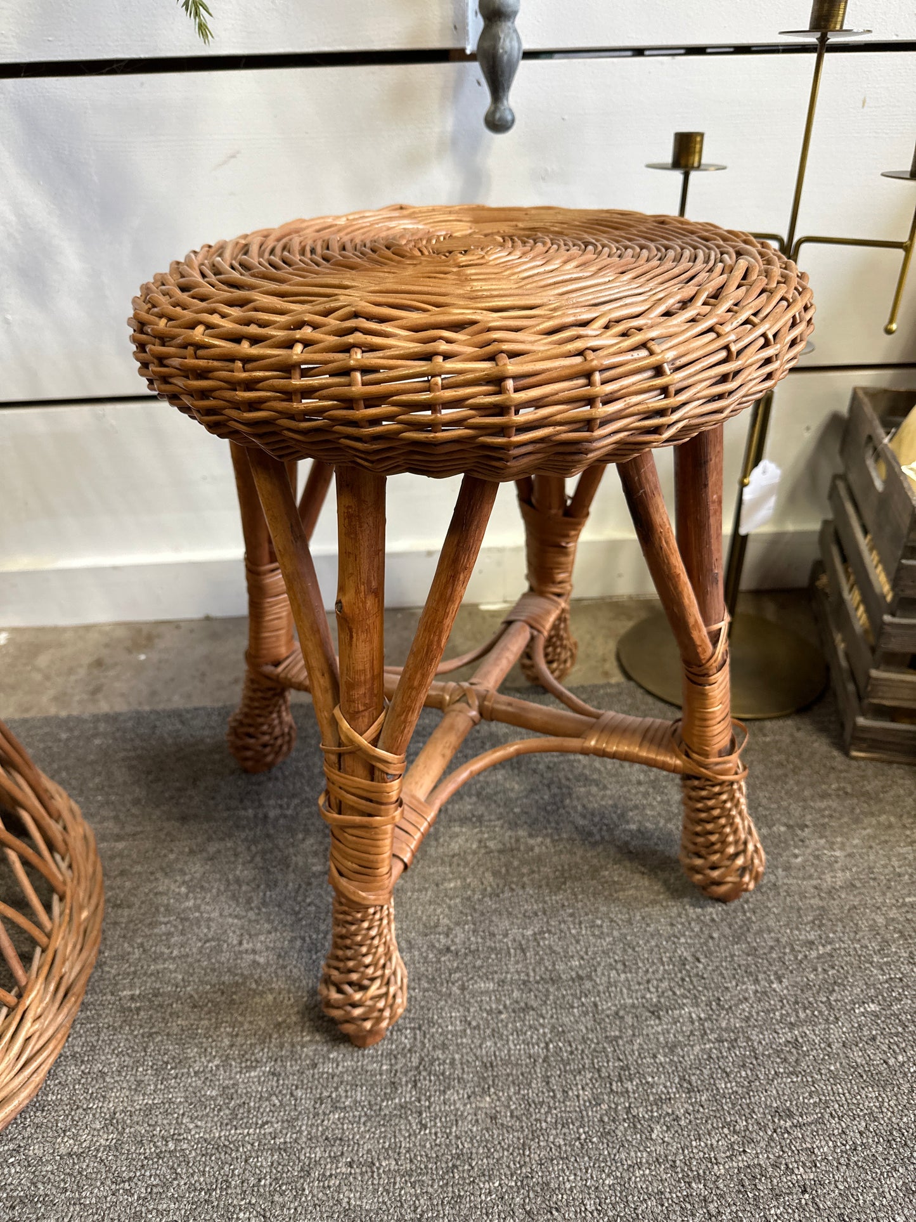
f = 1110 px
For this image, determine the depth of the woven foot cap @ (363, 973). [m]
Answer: Looks like 0.664 metres.
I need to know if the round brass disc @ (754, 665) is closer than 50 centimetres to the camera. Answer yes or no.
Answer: no
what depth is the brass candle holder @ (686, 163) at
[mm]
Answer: 815 millimetres.
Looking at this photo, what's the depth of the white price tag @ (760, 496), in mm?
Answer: It's about 930 millimetres away.
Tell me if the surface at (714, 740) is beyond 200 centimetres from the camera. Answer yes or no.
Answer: no
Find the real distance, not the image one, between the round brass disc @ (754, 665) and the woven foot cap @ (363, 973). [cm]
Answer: Around 49.1 centimetres.
